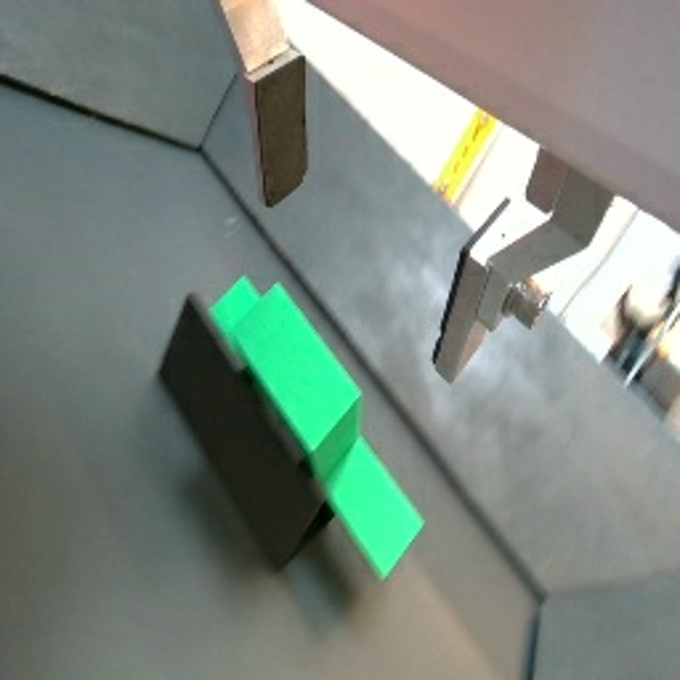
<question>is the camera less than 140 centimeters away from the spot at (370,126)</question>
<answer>Yes.</answer>
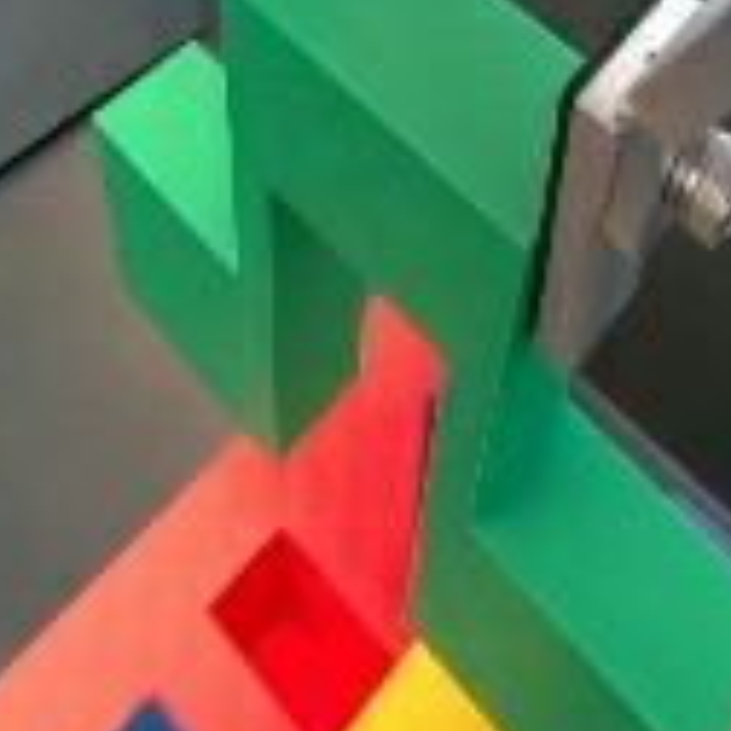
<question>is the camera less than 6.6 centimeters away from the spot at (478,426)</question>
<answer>No.</answer>
